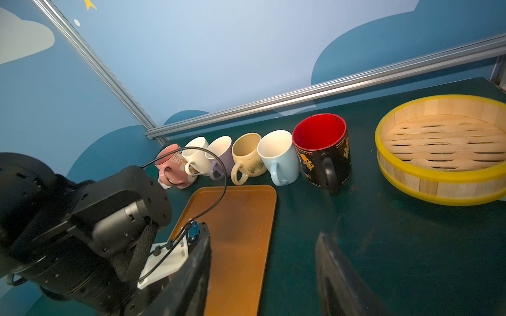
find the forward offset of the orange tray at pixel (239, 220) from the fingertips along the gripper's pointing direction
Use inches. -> about 9.3 in
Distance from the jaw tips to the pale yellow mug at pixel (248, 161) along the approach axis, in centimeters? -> about 31.6 cm
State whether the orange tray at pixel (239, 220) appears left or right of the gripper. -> left
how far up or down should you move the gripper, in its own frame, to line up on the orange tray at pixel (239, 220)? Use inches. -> 9.3 in down
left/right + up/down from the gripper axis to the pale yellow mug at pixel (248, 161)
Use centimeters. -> 1.6 cm left, 13.8 cm down
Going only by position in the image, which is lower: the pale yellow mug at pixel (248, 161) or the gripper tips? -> the gripper tips
